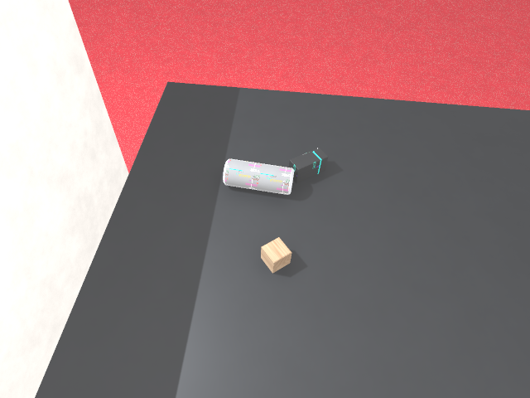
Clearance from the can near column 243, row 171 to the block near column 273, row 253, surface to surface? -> ~112 mm
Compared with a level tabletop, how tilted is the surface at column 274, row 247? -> ~0 deg
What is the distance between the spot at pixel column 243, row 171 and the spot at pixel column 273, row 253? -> ~181 mm
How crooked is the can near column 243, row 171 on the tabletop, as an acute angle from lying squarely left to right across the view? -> ~10 deg
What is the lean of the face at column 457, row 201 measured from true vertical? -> ~90 deg
